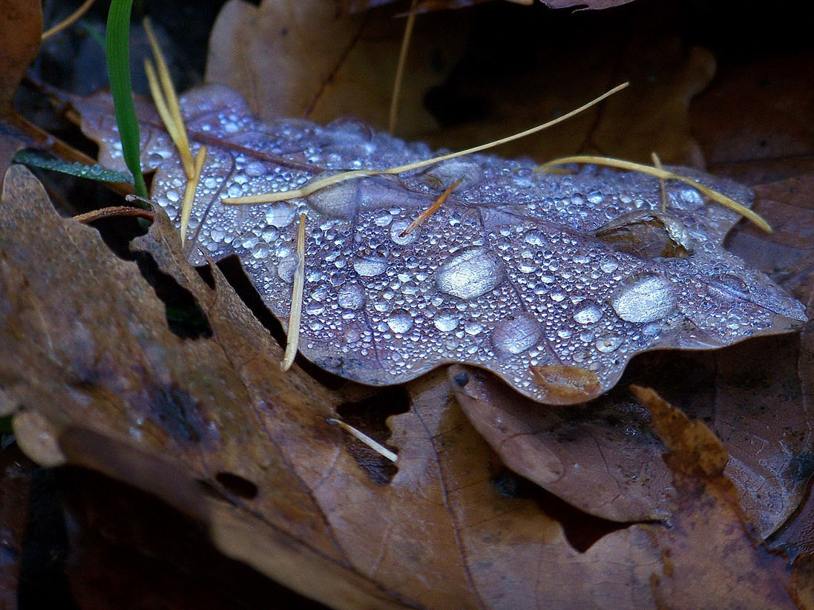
The real-world length of the yellow pine needle at (408, 168) comes to approximately 4 centimetres.
